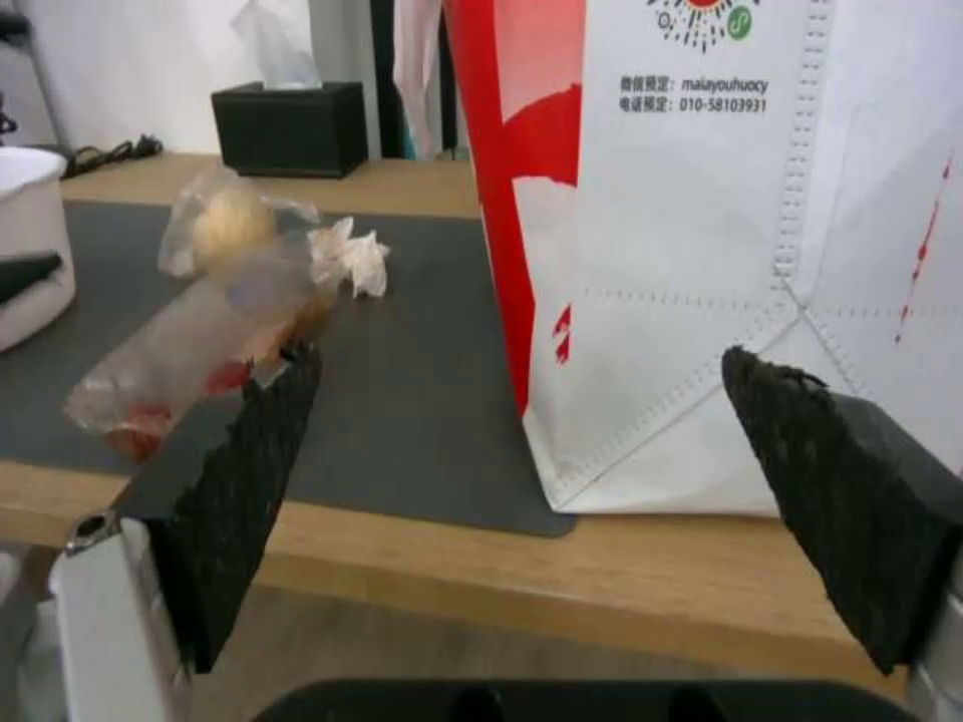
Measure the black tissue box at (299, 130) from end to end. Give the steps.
Physical size ≈ 22.9 cm
Edges: (218, 130), (365, 130)
Size in pixels = 365 − 218 = 147 px
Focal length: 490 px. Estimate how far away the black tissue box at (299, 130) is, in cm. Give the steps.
Distance from the camera = focal length × physical size ÷ size in pixels = 490 × 22.9 ÷ 147 = 76.3 cm
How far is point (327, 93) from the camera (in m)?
0.73
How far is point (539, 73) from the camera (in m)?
0.22
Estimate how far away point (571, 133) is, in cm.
21.6
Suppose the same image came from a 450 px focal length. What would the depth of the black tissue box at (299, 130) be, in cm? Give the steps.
Distance from the camera = focal length × physical size ÷ size in pixels = 450 × 22.9 ÷ 147 = 70.1 cm
